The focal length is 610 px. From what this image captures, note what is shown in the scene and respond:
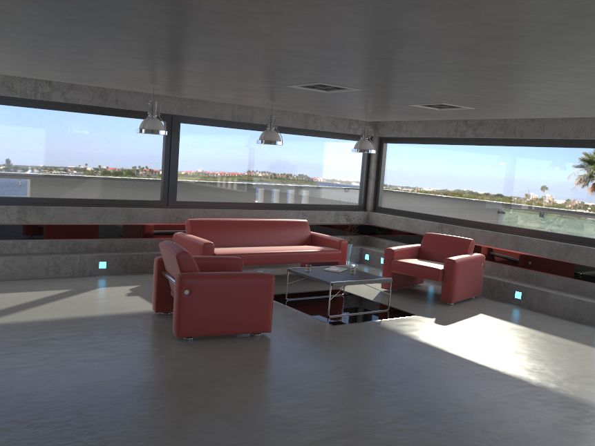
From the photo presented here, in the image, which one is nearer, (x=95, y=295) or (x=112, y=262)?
(x=95, y=295)

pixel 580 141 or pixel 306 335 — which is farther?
pixel 580 141

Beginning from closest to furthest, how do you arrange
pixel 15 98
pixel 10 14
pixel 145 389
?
pixel 10 14, pixel 145 389, pixel 15 98

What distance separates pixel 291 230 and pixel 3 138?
4.53m

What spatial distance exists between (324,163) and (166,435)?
8152 millimetres

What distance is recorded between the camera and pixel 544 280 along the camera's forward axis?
911 cm

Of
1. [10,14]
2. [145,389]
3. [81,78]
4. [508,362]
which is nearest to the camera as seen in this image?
[10,14]

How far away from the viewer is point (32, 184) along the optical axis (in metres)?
8.68

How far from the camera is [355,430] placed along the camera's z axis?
4338 mm

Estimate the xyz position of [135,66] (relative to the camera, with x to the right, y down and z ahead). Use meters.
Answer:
(-1.53, -1.48, 5.76)

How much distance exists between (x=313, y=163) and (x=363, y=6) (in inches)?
333

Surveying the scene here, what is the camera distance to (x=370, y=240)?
40.0 ft

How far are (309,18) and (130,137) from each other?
661 cm

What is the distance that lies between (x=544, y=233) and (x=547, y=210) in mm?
336

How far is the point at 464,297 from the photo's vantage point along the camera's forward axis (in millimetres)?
8882

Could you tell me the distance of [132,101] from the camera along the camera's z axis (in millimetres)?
9221

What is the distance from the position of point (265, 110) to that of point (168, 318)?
4872 millimetres

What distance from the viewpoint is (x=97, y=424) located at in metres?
4.11

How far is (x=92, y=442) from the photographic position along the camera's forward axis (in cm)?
385

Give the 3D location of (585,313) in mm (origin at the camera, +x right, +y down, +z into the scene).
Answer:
(3820, 1205, 8190)

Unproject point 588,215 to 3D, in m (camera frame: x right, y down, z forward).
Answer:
(4.12, -0.10, 8.76)

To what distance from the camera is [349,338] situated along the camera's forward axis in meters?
6.63

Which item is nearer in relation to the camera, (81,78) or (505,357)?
(505,357)
